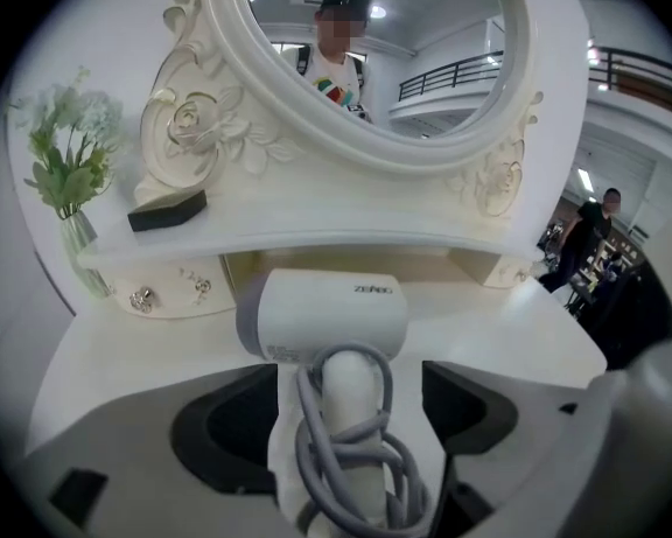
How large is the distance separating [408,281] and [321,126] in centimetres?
25.0

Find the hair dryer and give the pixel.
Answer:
(326,316)

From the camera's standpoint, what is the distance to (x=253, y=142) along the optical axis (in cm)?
17.7

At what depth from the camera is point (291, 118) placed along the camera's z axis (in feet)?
0.54

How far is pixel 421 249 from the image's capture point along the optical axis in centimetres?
33.2

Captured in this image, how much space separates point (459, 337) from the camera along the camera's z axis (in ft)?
0.62

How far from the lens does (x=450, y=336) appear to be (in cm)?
18.9

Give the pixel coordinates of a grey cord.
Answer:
(351,468)

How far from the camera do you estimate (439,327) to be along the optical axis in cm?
20.2

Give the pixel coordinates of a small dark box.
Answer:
(167,209)

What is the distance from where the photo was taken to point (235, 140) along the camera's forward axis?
16.9 cm

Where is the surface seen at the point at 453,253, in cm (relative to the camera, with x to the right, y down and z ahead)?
(24.8, -3.4, 32.6)

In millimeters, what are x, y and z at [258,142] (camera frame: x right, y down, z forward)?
(-94, -150, 178)

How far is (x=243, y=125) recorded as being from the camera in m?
0.16
